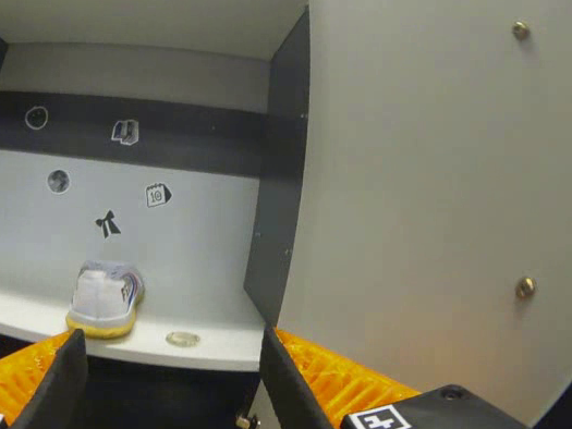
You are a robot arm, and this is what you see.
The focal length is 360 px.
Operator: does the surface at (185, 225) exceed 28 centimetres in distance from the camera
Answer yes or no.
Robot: Yes
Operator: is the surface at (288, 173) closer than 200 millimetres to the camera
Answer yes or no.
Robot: No
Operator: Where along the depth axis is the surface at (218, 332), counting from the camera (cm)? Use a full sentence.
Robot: Relative to the camera, the surface at (218, 332) sits at a depth of 35.0 centimetres.
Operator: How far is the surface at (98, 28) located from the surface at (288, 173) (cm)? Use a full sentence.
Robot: Between the surface at (98, 28) and the surface at (288, 173), the distance is 39.1 centimetres.
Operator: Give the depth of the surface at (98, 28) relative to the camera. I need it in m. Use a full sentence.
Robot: From where the picture was taken, the surface at (98, 28) is about 0.412 metres away.
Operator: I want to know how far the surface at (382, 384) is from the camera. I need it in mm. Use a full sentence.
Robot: The camera is separated from the surface at (382, 384) by 104 millimetres.
